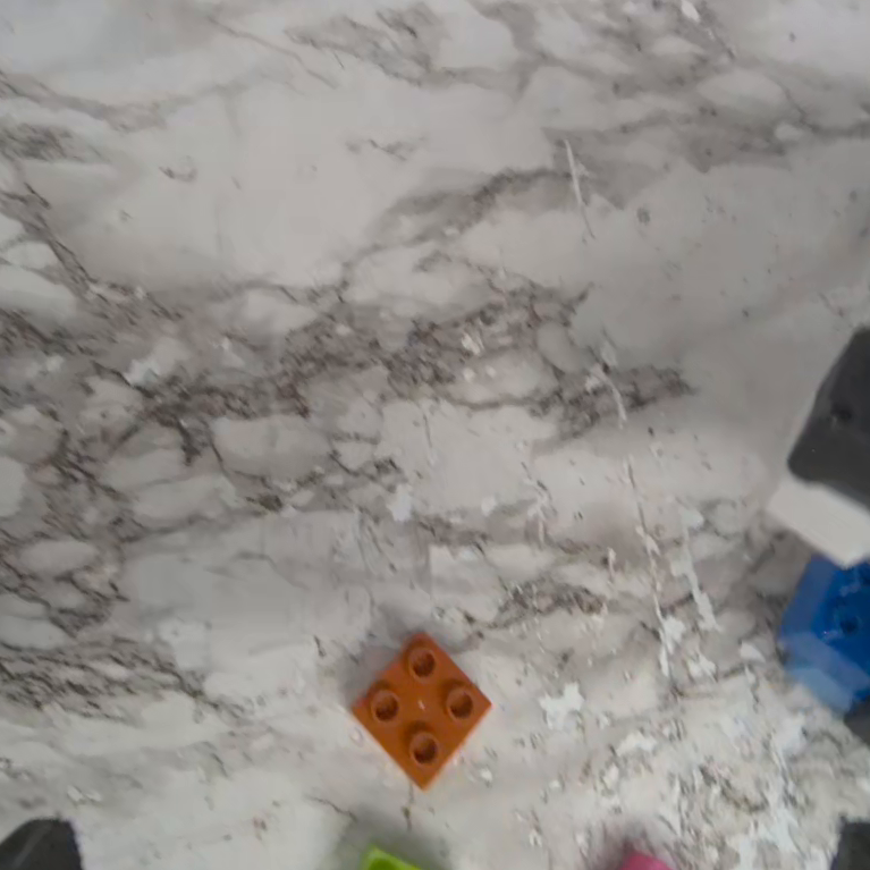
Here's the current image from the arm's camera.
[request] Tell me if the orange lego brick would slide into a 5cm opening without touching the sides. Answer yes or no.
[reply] yes
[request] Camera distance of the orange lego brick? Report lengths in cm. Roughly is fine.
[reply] 23
